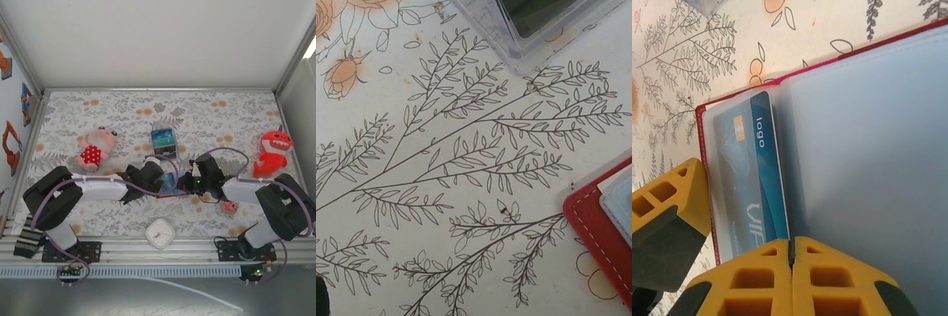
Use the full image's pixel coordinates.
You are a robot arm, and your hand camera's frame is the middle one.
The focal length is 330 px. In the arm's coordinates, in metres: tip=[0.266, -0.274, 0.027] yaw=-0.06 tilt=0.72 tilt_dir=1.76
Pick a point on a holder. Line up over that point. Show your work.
Holder: at (600, 237)
Where the gripper would land: (496, 282)
Error right in the image ≈ 0.035 m
Error up in the image ≈ 0.014 m
Image right, in the arm's axes = (cos(yaw), sin(yaw)) = (cos(-0.06), sin(-0.06)) = (0.998, -0.060)
Image up, in the arm's axes = (-sin(yaw), cos(yaw)) = (0.060, 0.998)
Move = error right × image right + error up × image up = 0.035 × (0.998, -0.060) + 0.014 × (0.060, 0.998) = (0.036, 0.012) m
Goal = tip + move = (0.266, -0.274) + (0.036, 0.012) = (0.302, -0.262) m
Distance to move = √(0.036² + 0.012²) = 0.038 m
Lined up before moving (within 0.02 m)? 0.038 ≥ 0.02, so no
